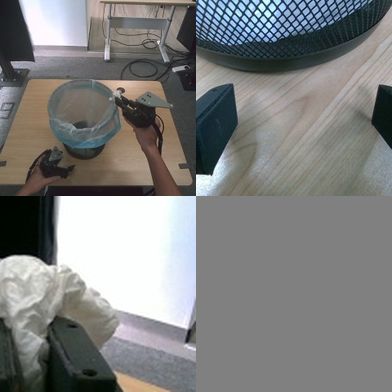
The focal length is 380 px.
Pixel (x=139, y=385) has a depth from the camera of 0.59 m.
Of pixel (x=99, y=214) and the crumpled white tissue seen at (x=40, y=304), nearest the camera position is the crumpled white tissue seen at (x=40, y=304).
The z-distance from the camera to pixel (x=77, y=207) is 1.80 m.
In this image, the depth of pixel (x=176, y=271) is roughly 1.80 m.
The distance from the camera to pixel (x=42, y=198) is 1.50 m.
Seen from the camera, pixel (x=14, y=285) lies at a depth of 0.11 m.
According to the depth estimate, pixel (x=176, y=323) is 1.90 m from the camera.
